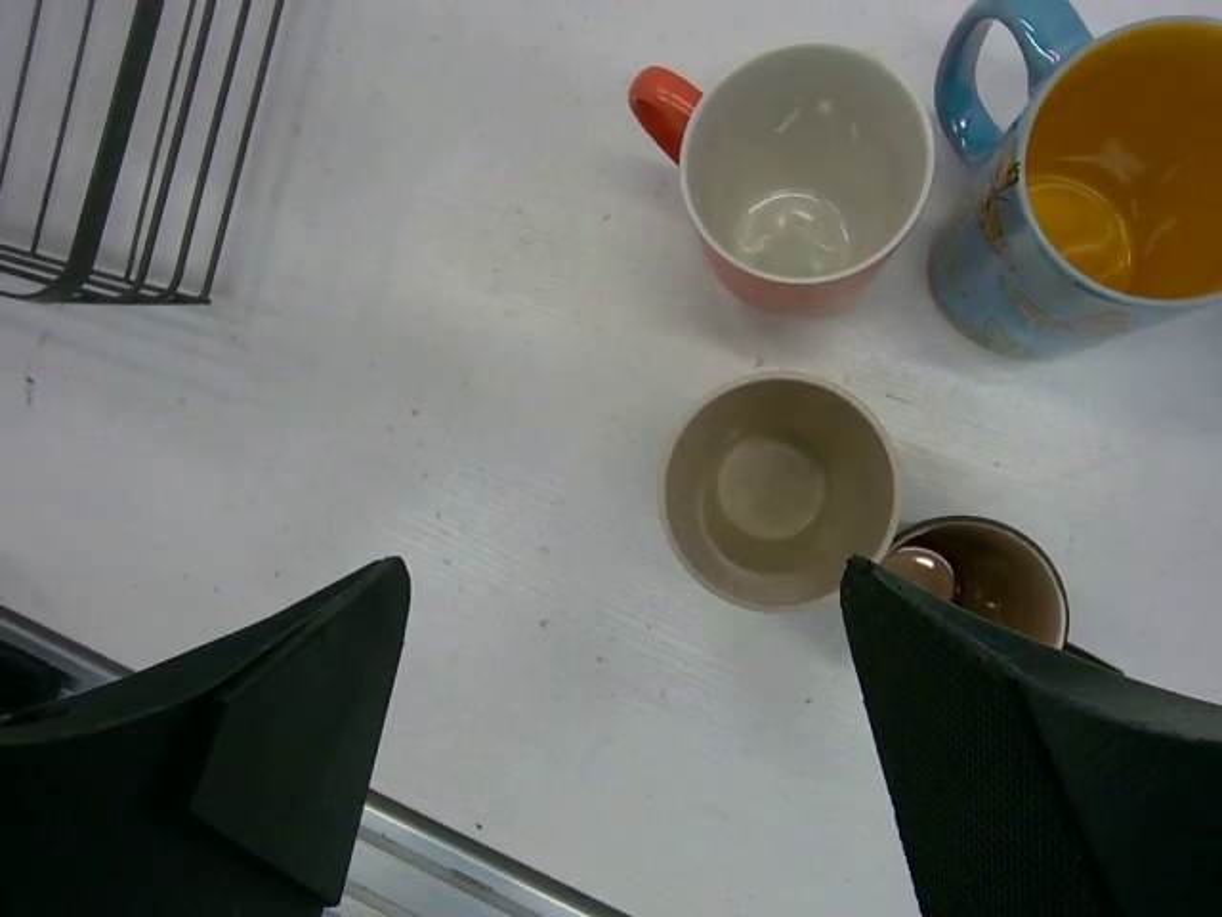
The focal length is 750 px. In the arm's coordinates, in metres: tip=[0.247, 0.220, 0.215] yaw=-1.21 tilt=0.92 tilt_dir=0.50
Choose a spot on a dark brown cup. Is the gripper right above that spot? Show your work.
Dark brown cup: pixel (984, 579)
Where the gripper would land: (677, 533)
Error right in the picture ≈ 0.113 m
Error up in the picture ≈ -0.019 m
Picture right, in the arm's axes = (cos(yaw), sin(yaw)) = (cos(-1.21), sin(-1.21)) = (0.353, -0.936)
Picture up, in the arm's axes = (-sin(yaw), cos(yaw)) = (0.936, 0.353)
Move = error right · picture right + error up · picture up = 0.113 · (0.353, -0.936) + (-0.019) · (0.936, 0.353) = (0.022, -0.112) m
New position = tip + move = (0.247, 0.220) + (0.022, -0.112) = (0.269, 0.108) m
Distance to move = √(0.022² + (-0.112)²) = 0.114 m
Lined up (within 0.02 m)? 0.114 ≥ 0.02, so no
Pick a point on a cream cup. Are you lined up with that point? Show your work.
Cream cup: pixel (778, 491)
Where the gripper would land: (677, 533)
Error right in the picture ≈ 0.034 m
Error up in the picture ≈ 0.015 m
Picture right, in the arm's axes = (cos(yaw), sin(yaw)) = (cos(-1.21), sin(-1.21)) = (0.353, -0.936)
Picture up, in the arm's axes = (-sin(yaw), cos(yaw)) = (0.936, 0.353)
Move = error right · picture right + error up · picture up = 0.034 · (0.353, -0.936) + 0.015 · (0.936, 0.353) = (0.026, -0.027) m
New position = tip + move = (0.247, 0.220) + (0.026, -0.027) = (0.273, 0.193) m
Distance to move = √(0.026² + (-0.027)²) = 0.037 m
Lined up (within 0.02 m)? 0.037 ≥ 0.02, so no
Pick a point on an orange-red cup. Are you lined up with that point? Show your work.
Orange-red cup: pixel (793, 182)
Where the gripper would land: (677, 533)
Error right in the picture ≈ 0.042 m
Error up in the picture ≈ 0.153 m
Picture right, in the arm's axes = (cos(yaw), sin(yaw)) = (cos(-1.21), sin(-1.21)) = (0.353, -0.936)
Picture up, in the arm's axes = (-sin(yaw), cos(yaw)) = (0.936, 0.353)
Move = error right · picture right + error up · picture up = 0.042 · (0.353, -0.936) + 0.153 · (0.936, 0.353) = (0.158, 0.015) m
New position = tip + move = (0.247, 0.220) + (0.158, 0.015) = (0.405, 0.235) m
Distance to move = √(0.158² + 0.015²) = 0.159 m
Lined up (within 0.02 m)? 0.159 ≥ 0.02, so no
